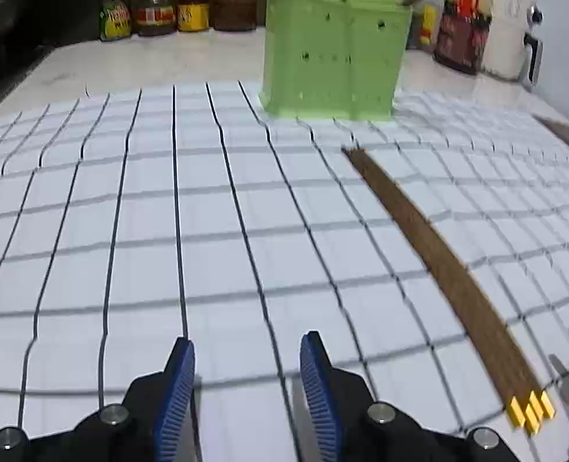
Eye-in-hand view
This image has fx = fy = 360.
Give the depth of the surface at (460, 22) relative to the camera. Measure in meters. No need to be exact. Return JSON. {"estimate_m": 0.61}
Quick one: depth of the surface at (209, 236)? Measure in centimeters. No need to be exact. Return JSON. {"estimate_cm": 21}
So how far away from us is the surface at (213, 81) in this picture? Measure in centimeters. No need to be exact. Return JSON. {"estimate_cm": 43}
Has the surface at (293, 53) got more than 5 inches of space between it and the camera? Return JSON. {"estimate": true}
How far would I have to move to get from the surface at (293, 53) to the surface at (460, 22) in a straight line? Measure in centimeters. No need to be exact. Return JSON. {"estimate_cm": 56}
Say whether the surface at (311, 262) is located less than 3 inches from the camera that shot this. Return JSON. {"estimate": false}
